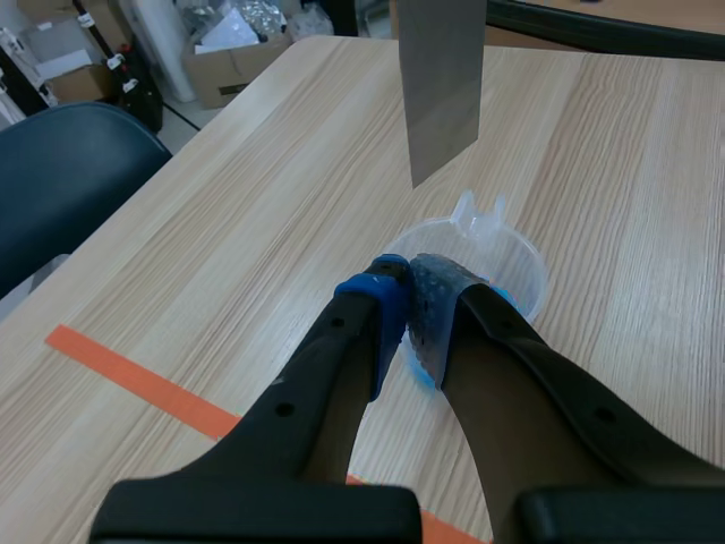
Prompt: Please compute the straight-line distance between the plate at x=442, y=79 and the spot at pixel x=65, y=160. I need it in m.
Response: 0.505

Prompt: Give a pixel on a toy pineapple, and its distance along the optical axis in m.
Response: Not in the image

